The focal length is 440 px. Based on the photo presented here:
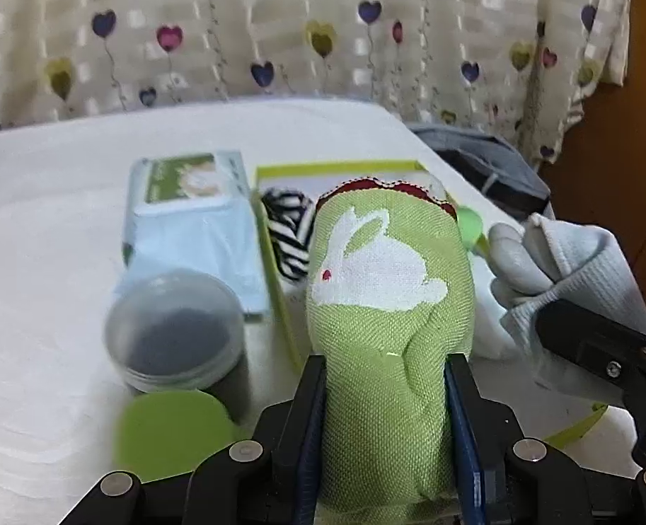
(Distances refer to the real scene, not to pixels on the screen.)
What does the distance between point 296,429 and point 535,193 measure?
721mm

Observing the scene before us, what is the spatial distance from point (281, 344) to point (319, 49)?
0.659 meters

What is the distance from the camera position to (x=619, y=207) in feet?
2.825

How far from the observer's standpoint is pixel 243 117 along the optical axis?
529mm

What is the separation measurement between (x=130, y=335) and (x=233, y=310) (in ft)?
0.170

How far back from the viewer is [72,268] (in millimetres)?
301

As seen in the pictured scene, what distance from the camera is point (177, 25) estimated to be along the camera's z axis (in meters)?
0.640

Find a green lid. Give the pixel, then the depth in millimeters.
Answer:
(172, 432), 152 millimeters

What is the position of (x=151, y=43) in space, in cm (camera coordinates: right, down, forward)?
(-29.9, -36.0, 62.8)

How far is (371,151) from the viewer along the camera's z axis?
481 mm

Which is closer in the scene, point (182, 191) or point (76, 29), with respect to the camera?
point (182, 191)

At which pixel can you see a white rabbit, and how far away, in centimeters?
[384, 298], 11.9 centimeters

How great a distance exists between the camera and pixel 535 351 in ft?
0.463

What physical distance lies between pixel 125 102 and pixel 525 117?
90.4cm

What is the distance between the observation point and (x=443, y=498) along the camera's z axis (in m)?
0.084

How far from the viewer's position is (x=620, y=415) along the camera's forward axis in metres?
0.218

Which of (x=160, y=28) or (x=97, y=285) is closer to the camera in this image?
(x=97, y=285)

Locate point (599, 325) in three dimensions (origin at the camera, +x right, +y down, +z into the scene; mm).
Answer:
(87, 21, 118)

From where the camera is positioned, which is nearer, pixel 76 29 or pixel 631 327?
pixel 631 327
